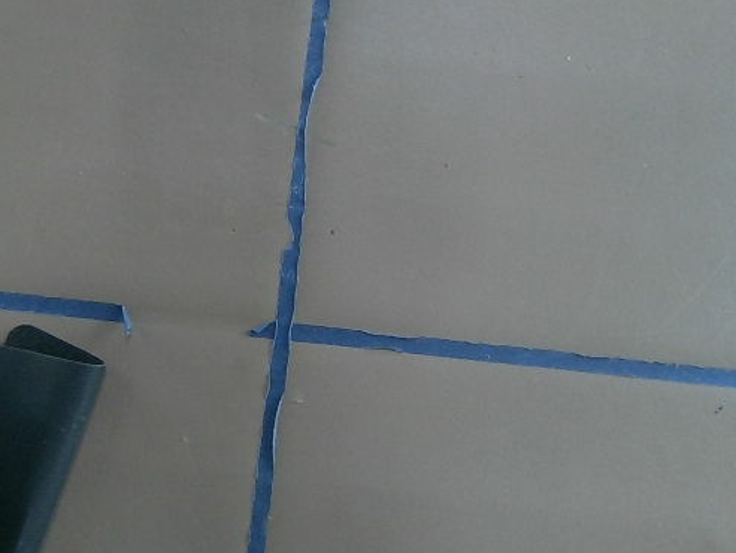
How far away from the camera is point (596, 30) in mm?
395

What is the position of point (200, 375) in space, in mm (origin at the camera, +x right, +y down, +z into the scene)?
(-92, 55, 376)

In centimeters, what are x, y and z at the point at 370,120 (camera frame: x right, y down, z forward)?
(0.2, -8.7, 38.5)

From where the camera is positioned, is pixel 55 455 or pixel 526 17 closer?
pixel 55 455

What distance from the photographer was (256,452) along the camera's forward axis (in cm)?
37.6

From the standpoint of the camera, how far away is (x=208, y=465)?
0.375 m

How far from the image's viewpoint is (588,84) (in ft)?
1.289

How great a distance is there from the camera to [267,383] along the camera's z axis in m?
0.378

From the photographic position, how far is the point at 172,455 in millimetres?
374

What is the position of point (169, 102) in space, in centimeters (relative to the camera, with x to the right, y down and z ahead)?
(-11.1, -9.8, 38.0)

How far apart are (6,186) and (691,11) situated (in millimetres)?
398

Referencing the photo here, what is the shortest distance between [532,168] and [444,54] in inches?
3.18

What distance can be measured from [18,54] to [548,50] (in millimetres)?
298

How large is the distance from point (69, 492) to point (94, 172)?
0.577 ft

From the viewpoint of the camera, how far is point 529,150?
1.278 feet

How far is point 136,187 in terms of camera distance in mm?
378

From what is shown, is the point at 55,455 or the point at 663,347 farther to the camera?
the point at 663,347

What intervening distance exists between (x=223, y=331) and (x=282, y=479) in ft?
0.285

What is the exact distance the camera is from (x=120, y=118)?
0.379 metres

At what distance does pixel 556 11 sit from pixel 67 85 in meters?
0.278
